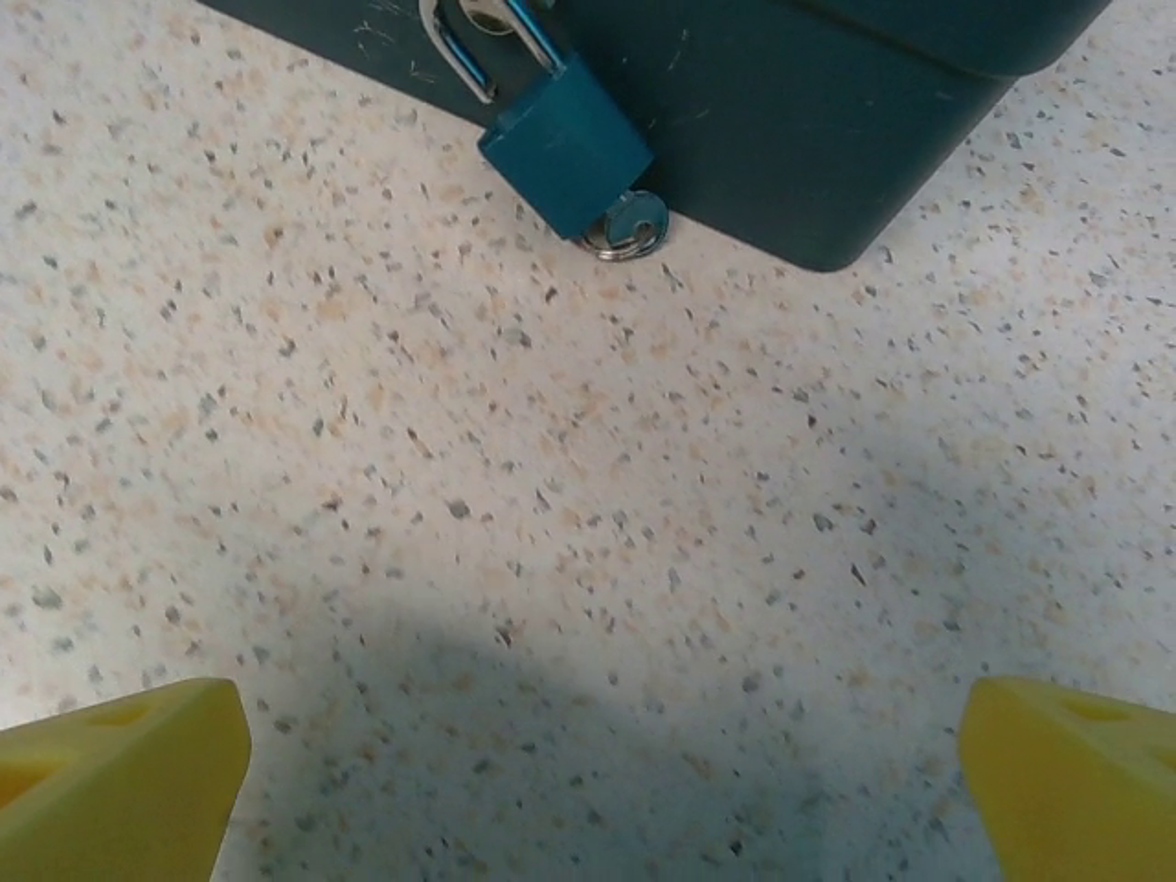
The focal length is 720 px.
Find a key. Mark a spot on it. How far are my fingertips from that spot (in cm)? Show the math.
Where the fingertips would meet: at (601, 715), depth: about 9.3 cm
Key: at (627, 228), depth: about 14.7 cm
Forward = object depth - fingertip depth = 14.7 - 9.3 = 5.4 cm
Right of the fingertips: about 0.6 cm
Down from the fingertips: about -8.0 cm
Total distance = sqrt(forward^2 + right^2 + down^2) = sqrt(5.4^2 + 0.6^2 + (-8.0)^2) = 9.7 cm
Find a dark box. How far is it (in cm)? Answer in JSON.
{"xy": [827, 111], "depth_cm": 11.5}
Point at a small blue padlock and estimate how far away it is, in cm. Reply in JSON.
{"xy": [566, 157], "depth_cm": 12.9}
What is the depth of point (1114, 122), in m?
0.182
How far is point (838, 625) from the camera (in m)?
0.137
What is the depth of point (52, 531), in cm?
12.4
